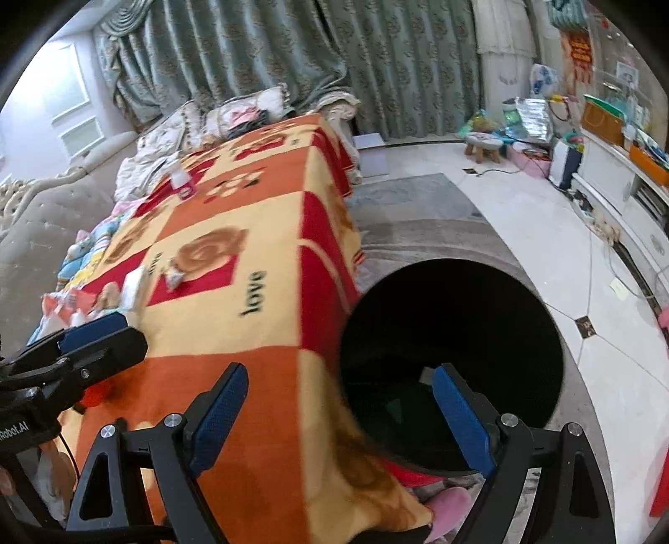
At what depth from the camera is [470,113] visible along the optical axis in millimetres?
1593

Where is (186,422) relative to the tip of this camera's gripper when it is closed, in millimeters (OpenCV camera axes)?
(-52, 6, -60)

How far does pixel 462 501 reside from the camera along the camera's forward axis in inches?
14.98

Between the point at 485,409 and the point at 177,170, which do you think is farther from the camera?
the point at 177,170

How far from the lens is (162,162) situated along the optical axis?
51.85 inches

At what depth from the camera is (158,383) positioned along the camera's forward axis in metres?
0.207

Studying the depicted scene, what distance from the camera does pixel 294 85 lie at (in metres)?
1.318

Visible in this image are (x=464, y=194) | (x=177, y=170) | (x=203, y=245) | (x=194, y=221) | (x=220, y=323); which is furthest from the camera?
(x=464, y=194)

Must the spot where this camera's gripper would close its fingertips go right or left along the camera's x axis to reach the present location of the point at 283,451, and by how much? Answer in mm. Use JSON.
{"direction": "left", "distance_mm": 38}

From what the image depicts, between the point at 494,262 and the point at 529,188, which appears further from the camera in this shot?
the point at 529,188

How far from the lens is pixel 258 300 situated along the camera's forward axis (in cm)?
24.8

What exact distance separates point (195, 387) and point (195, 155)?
1.169 m

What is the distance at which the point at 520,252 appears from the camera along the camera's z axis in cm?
82.7

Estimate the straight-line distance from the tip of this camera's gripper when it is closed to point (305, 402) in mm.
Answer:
69

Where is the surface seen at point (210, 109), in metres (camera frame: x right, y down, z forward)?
(-0.969, -1.440, 1.406)

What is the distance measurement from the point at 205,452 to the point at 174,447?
0.040 feet

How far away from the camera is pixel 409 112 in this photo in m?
1.646

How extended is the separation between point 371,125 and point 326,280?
1.972 m

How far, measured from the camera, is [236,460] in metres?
0.152

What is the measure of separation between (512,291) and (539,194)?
55.22 inches

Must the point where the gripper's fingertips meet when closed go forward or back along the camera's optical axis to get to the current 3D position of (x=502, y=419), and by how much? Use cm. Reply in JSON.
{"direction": "back", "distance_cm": 6.1}

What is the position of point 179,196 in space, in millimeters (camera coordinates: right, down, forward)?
(-386, -247, 514)

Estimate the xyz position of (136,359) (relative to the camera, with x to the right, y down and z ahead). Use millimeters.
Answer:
(-102, 31, 100)

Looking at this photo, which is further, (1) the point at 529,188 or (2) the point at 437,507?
(1) the point at 529,188

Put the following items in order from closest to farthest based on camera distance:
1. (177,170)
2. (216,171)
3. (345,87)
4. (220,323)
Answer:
(220,323) → (177,170) → (216,171) → (345,87)

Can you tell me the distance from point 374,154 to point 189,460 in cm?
154.2

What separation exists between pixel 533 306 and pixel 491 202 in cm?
114.5
